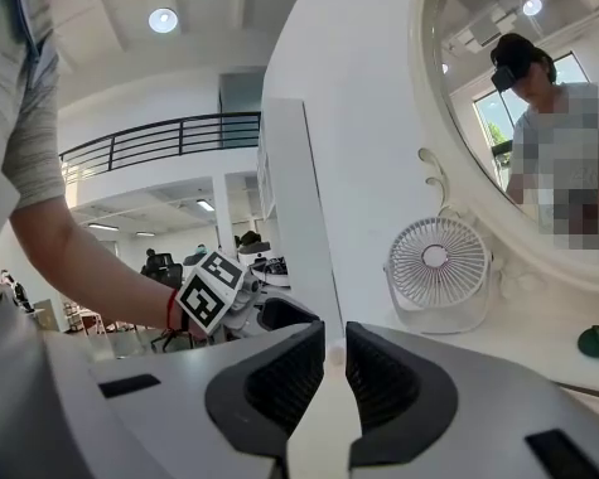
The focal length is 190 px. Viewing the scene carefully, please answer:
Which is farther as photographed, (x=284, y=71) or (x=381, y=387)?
(x=284, y=71)

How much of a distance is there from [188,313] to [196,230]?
203.58 inches

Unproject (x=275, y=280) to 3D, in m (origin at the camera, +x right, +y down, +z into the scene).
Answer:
(-0.140, 0.236, 1.098)

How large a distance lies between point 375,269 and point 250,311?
509mm

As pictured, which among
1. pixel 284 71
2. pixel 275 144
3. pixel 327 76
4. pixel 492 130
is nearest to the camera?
pixel 492 130

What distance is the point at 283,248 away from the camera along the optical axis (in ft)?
3.369

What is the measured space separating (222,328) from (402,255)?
28.3 centimetres

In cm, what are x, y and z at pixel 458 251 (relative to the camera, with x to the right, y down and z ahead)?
(22.8, 2.0, 21.8)

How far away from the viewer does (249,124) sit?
11.678 feet

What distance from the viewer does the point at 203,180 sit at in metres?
3.399

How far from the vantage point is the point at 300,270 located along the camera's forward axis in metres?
1.042

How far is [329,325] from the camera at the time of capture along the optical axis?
1.072 meters

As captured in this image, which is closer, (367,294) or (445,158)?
(445,158)

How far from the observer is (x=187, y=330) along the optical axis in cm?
25.2

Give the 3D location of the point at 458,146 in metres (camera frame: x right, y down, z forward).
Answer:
(0.268, -0.161, 0.236)

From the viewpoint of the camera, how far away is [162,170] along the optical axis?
10.147ft

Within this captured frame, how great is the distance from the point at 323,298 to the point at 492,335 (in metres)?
0.926

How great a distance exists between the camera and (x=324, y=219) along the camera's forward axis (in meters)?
1.047

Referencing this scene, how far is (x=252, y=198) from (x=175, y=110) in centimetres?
258.4

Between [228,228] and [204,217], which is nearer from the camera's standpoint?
[228,228]

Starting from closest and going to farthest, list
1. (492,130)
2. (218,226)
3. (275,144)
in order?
(492,130), (275,144), (218,226)

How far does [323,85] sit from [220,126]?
3511 mm

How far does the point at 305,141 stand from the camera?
3.449 feet
